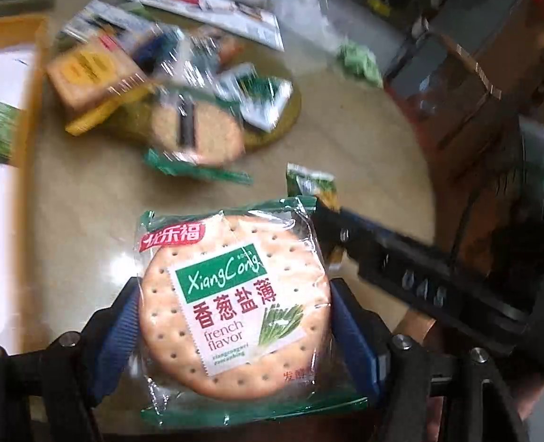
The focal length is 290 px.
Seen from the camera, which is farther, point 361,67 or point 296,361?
point 361,67

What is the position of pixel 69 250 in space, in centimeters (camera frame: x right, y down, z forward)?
(-13.4, 2.1, 15.9)

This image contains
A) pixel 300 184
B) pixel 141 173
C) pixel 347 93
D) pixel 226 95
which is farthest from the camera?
pixel 347 93

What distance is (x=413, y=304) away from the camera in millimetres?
105

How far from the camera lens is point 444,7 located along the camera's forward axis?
1.12 m

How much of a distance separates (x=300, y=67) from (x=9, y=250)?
1.604 ft

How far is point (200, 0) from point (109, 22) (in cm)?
31.0

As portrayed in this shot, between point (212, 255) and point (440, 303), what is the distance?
0.09m

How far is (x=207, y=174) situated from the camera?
7.77 inches

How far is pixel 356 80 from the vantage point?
21.98 inches

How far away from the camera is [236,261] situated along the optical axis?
0.11 m

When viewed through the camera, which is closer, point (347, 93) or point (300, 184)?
point (300, 184)

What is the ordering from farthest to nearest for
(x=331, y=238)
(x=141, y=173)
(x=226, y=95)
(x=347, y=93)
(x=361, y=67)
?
(x=361, y=67)
(x=347, y=93)
(x=226, y=95)
(x=141, y=173)
(x=331, y=238)

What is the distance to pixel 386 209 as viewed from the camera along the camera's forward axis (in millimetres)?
354

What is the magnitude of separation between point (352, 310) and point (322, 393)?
3.7 centimetres

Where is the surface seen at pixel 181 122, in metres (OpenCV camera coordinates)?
(-0.066, -0.074, 0.201)

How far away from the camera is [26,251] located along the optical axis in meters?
0.14

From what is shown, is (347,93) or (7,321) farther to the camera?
(347,93)

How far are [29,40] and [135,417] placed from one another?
1.119ft

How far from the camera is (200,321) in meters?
0.10

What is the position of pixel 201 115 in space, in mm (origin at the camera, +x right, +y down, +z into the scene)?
(-55, -84, 216)

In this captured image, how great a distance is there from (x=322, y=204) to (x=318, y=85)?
35.6 centimetres

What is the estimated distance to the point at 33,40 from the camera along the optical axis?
170 mm
